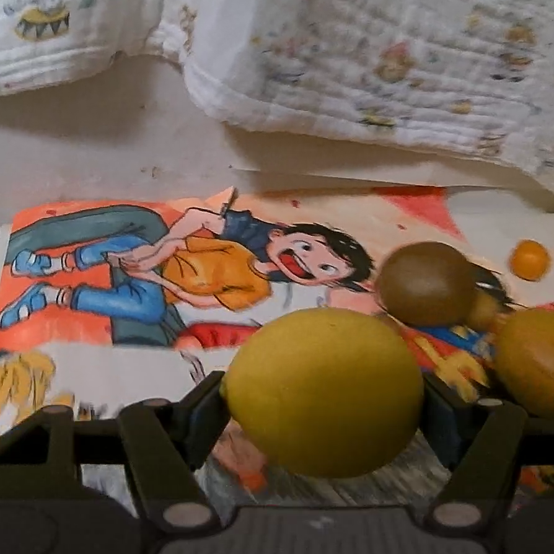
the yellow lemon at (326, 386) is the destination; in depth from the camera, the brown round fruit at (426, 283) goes closer
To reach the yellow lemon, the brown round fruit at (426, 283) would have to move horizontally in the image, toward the left.
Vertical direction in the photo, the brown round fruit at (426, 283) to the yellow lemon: down.
